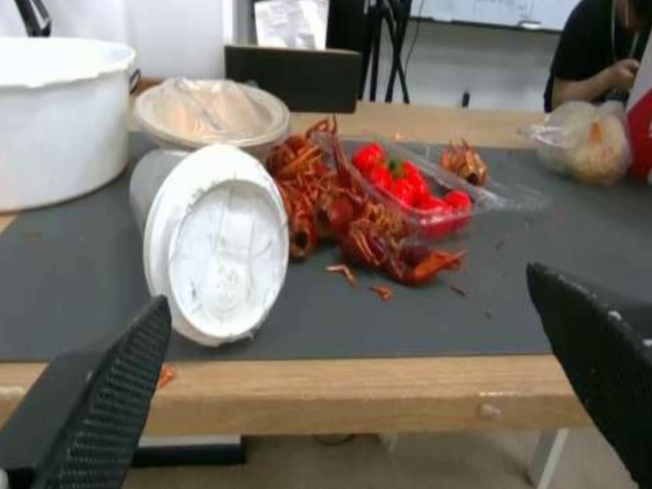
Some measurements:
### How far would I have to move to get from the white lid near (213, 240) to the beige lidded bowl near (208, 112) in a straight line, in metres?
Approximately 0.234 m.

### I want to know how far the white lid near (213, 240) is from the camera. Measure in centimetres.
Approximately 27.0 cm.

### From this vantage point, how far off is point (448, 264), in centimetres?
Approximately 35.7 cm.

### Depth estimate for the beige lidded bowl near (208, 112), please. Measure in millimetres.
Approximately 470 mm.

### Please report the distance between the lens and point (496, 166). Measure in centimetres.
Approximately 60.2 cm.

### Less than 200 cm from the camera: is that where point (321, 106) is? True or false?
True.

